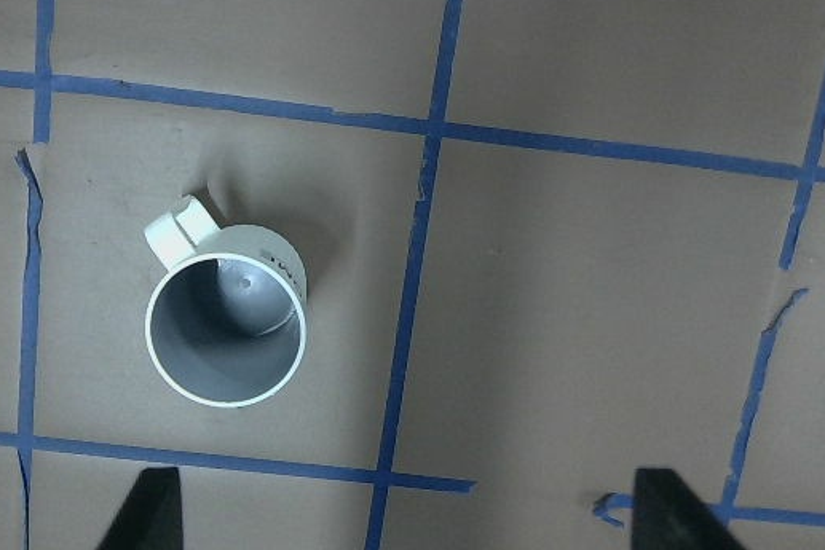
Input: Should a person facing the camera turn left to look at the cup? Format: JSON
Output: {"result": "no"}
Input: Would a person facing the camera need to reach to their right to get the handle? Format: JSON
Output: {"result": "yes"}
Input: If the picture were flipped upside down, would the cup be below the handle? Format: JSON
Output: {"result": "no"}
